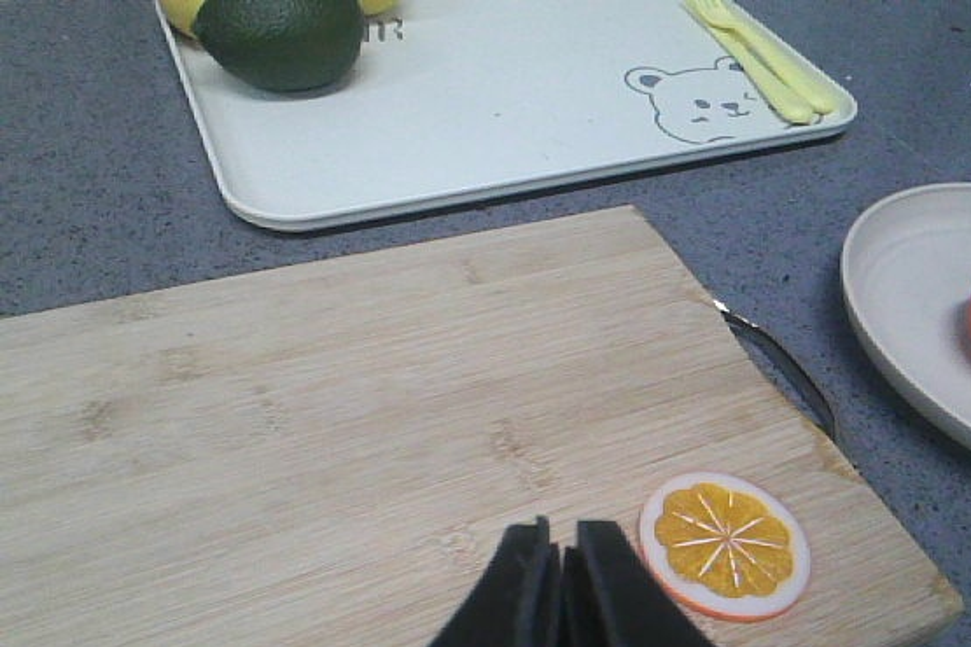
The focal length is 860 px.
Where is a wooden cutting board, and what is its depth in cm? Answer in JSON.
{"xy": [266, 471], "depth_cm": 29.7}
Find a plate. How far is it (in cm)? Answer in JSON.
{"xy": [919, 249], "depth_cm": 44.4}
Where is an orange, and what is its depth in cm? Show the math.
Position in the image: (725, 546)
Edges: (644, 507), (803, 587)
Size in the image = sqrt((803 - 644)^2 + (587 - 507)^2) = 178 px
Physical size ≈ 5.8 cm
Distance = focal length * physical size / size in the image = 860 * 5.8 / 178 = 28.0 cm
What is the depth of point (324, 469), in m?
0.300
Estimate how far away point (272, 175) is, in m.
0.432
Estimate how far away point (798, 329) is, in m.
0.399
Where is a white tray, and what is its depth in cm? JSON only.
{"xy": [473, 100], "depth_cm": 50.4}
